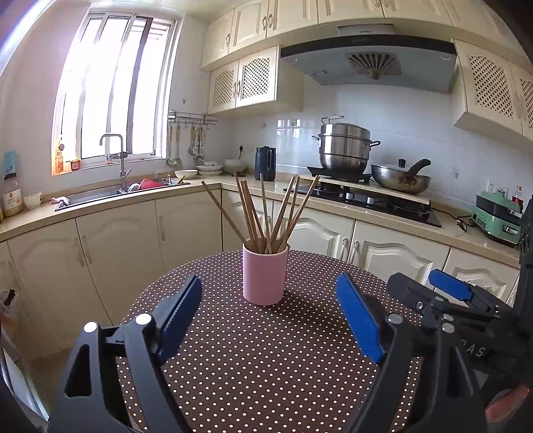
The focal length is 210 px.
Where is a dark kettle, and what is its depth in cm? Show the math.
Pixel: (266, 163)
Edge pixels: (254, 163), (276, 164)
Size in the image = √((276 − 254)² + (164 − 163)²) = 22 px
Real size ≈ 14.5 cm
Distance = focal length × real size ÷ size in the image = 210 × 14.5 ÷ 22 = 138.4 cm
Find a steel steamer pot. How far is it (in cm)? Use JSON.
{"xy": [345, 148], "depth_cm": 90.8}
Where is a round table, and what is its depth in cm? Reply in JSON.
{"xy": [266, 373], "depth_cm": 22.7}
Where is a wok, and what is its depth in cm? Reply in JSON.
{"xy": [400, 178], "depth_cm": 73.0}
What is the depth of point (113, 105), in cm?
100.4
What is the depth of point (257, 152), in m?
1.32
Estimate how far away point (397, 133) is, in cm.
99.5
